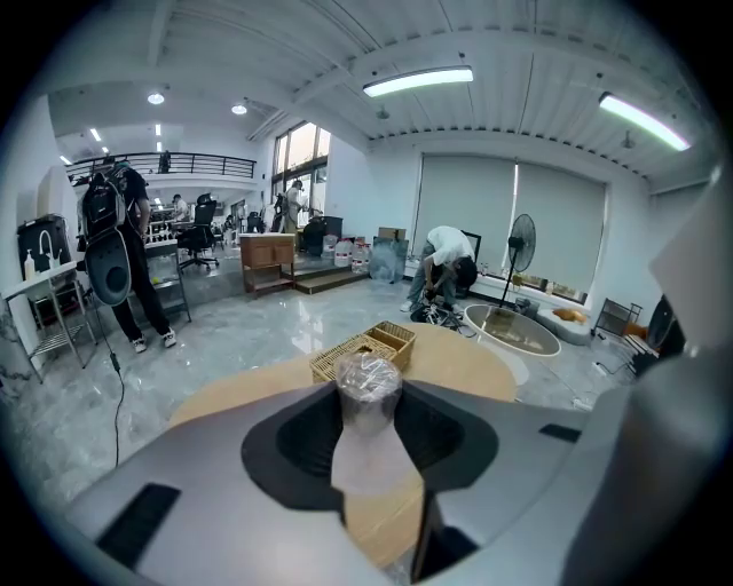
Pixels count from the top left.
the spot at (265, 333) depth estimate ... 138.5 cm.
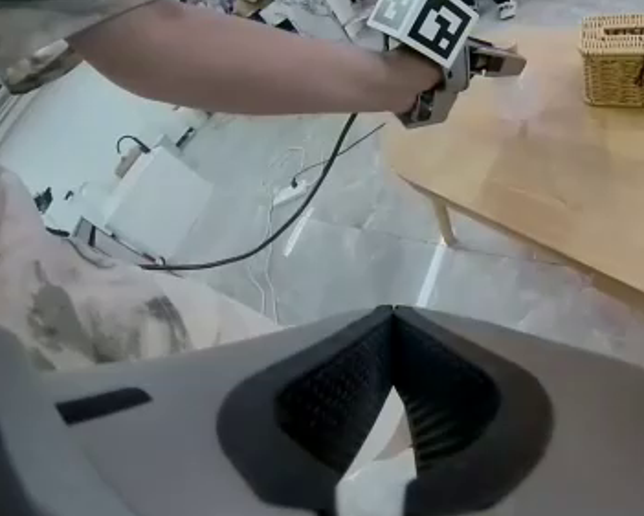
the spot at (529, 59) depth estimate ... 36.6 cm.
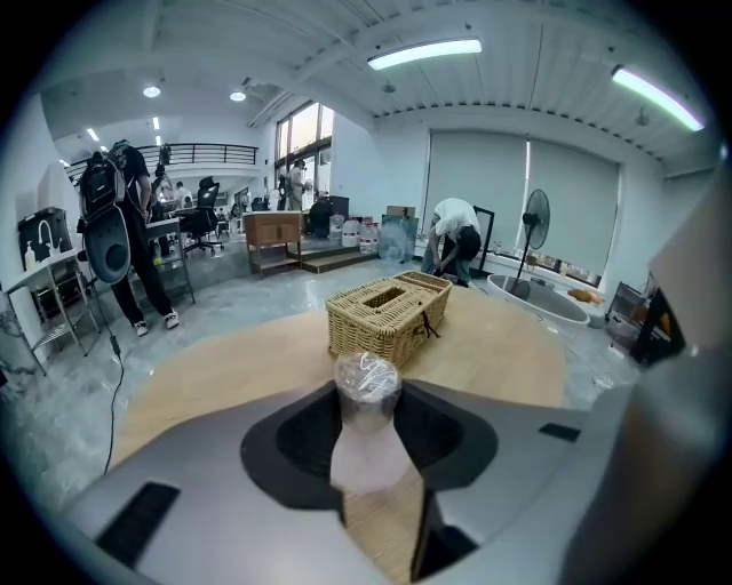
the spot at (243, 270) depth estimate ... 203.2 cm.
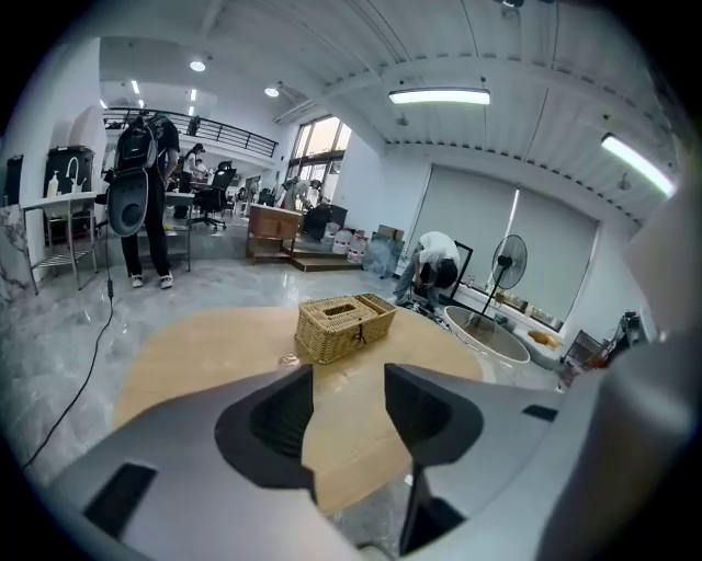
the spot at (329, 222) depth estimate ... 359.8 cm.
